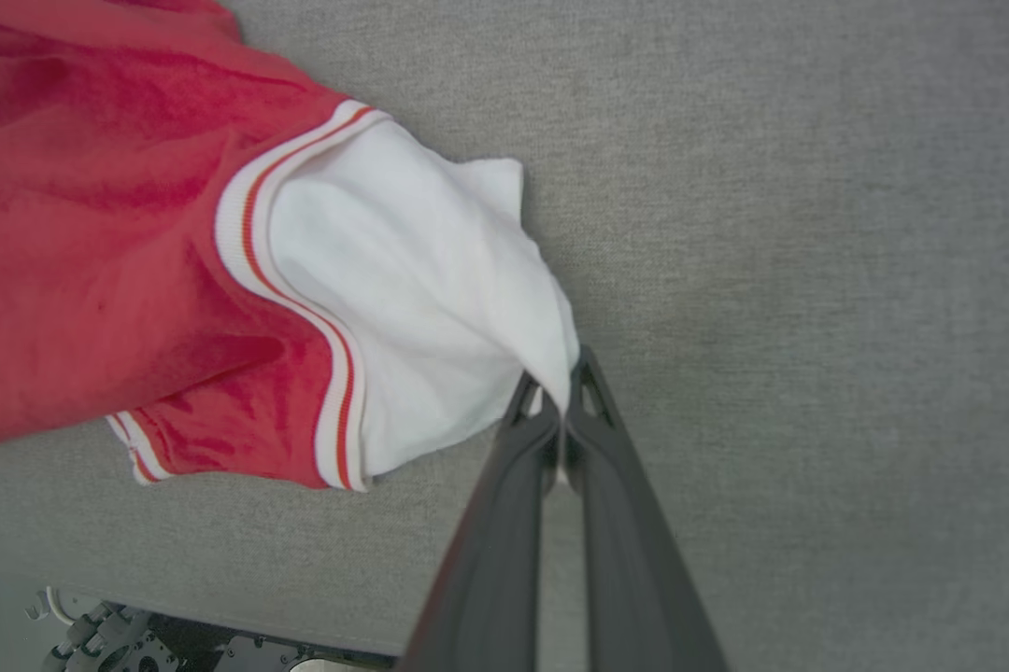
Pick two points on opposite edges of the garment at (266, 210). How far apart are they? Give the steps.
Actual span ≈ 15.3 cm
Edge pixels: (266, 54), (266, 476)
Span in the image = 476 - 54 = 422 px
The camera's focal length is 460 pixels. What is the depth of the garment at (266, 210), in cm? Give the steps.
Depth = focal length * actual span / span in the image = 460 * 15.3 / 422 = 16.7 cm
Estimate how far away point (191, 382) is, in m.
0.159
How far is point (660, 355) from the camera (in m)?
0.146
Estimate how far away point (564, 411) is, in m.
0.084
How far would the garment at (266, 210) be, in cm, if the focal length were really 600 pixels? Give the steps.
Depth = focal length * actual span / span in the image = 600 * 15.3 / 422 = 21.8 cm
